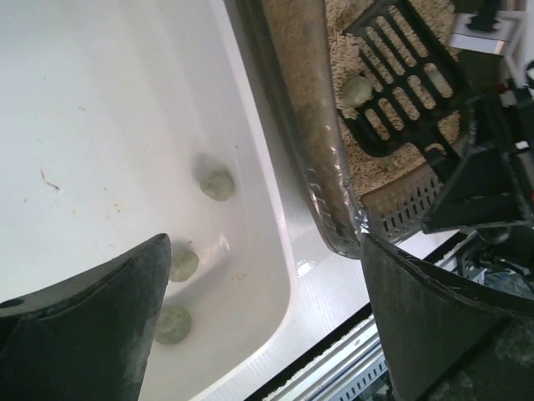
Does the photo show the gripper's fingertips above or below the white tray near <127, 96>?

below

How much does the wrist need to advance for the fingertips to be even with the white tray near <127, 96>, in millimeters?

138 mm

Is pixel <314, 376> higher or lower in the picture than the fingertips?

lower

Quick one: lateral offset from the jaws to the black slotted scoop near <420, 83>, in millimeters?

136 mm right

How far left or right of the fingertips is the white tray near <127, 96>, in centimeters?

10.6 cm left

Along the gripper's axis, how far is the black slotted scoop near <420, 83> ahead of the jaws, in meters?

0.178 m

